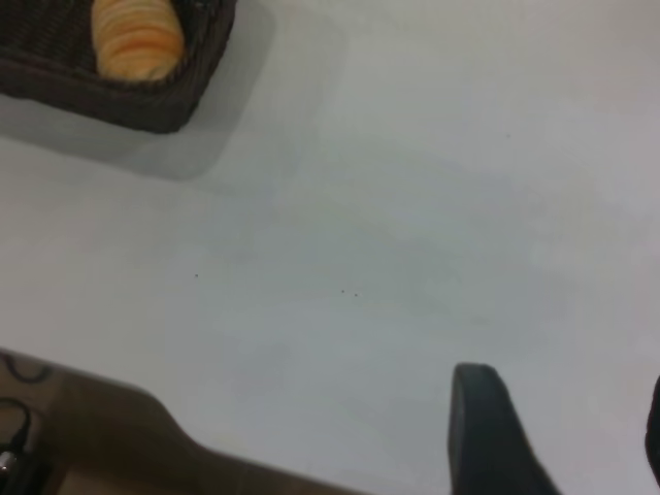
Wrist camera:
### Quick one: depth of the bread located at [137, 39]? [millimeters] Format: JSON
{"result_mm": 438}

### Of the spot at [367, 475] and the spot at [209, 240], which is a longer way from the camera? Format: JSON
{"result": "spot at [209, 240]"}

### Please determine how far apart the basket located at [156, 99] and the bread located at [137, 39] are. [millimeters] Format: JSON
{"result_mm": 57}

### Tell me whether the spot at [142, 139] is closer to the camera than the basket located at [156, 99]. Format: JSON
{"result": false}

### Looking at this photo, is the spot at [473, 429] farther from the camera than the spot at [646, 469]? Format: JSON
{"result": false}

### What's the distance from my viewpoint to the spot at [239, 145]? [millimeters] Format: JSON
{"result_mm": 503}

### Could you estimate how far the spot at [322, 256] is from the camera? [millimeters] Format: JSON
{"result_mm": 464}

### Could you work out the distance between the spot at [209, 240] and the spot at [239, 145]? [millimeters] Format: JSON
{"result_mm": 87}

